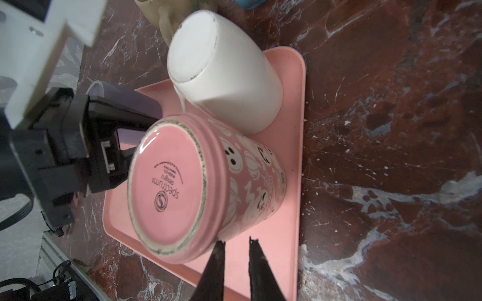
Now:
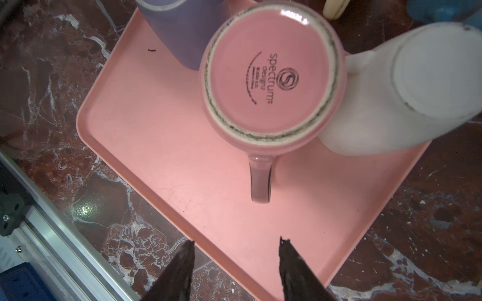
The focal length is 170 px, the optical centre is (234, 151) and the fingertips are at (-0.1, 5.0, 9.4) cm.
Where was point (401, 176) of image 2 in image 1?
[300, 116]
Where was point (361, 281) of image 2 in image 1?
[341, 243]
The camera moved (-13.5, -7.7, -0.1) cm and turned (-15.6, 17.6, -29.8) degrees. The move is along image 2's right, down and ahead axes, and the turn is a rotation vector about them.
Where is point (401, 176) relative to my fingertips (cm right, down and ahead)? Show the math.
Same point in image 1: (300, 116)
Lens distortion: small
Corrected for the turn = (300, 116) rotated by (15.6, -17.6, 29.8) degrees = (269, 96)
Disparity in x = 269 − 401 = -132 px
Pixels from centre = 269 − 234 = 35 px
Depth = (focal length × move right − pixels from centre × move ahead) / disparity = (170 × (-13.5) − 35 × (-0.1)) / (-132) = (-2295 − (-3.5)) / (-132) = -2291.5 / (-132) = 17.4 cm
Right of the camera ≈ 17.1 cm
Down from the camera ≈ 2.4 cm
From the fingertips = (right, down, depth) − fingertips = (17.1, 2.4, 17.4) − (-0.1, 5.0, 9.4) = (17.2, -2.6, 8.0) cm
Between the fingers? no
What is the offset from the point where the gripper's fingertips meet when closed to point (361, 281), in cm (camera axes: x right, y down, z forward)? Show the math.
Same point in image 1: (341, 243)
Lens distortion: small
Corrected for the turn = (341, 243) rotated by (15.6, -17.6, 29.8) degrees = (237, 206)
Disparity in x = 237 − 361 = -124 px
Pixels from centre = 237 − 234 = 3 px
Depth = (focal length × move right − pixels from centre × move ahead) / disparity = (170 × (-13.5) − 3 × (-0.1)) / (-124) = (-2295 − (-0.3)) / (-124) = -2294.7 / (-124) = 18.5 cm
Right of the camera ≈ 13.9 cm
Down from the camera ≈ 13.2 cm
From the fingertips = (right, down, depth) − fingertips = (13.9, 13.2, 18.5) − (-0.1, 5.0, 9.4) = (14.0, 8.2, 9.1) cm
Between the fingers? no
